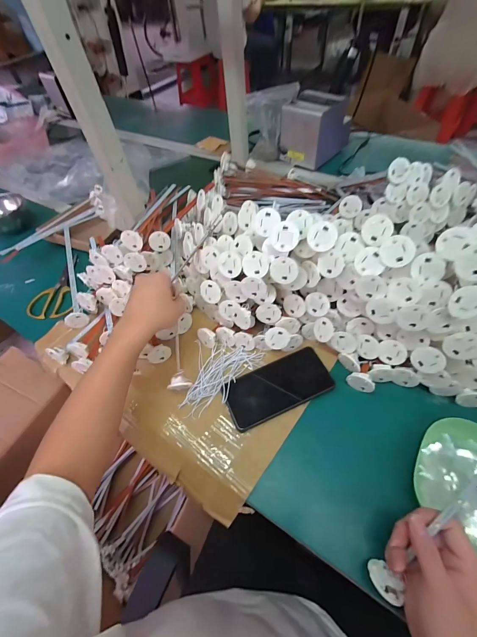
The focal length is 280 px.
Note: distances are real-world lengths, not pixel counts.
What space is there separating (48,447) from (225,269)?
306 millimetres

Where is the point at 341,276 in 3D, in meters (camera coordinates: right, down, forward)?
(0.147, -0.060, 0.399)

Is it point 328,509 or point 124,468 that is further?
point 124,468

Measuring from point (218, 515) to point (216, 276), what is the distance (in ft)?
1.112

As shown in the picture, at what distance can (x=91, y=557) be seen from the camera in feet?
0.894

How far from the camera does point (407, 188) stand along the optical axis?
1.626 ft

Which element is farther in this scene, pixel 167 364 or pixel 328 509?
pixel 167 364

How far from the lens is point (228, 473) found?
0.382 metres

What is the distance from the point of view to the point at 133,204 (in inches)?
23.17

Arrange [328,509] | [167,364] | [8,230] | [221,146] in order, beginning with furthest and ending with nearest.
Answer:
1. [221,146]
2. [8,230]
3. [167,364]
4. [328,509]

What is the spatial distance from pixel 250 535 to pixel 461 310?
1.747 feet

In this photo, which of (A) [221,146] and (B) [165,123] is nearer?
(A) [221,146]

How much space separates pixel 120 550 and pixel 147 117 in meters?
2.020

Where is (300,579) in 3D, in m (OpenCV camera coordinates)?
(0.109, 0.456, 0.490)

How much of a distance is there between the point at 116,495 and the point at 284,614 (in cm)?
81.4

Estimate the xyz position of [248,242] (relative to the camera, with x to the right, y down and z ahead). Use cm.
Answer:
(1.4, -11.1, 40.8)

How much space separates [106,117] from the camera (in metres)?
0.480

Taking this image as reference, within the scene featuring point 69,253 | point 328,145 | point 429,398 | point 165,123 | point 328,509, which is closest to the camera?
point 328,509

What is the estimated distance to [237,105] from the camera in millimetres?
782

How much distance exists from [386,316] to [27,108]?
1.734 metres

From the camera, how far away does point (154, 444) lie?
41.4 cm

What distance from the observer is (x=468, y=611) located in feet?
0.782

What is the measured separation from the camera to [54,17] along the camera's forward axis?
0.373 meters
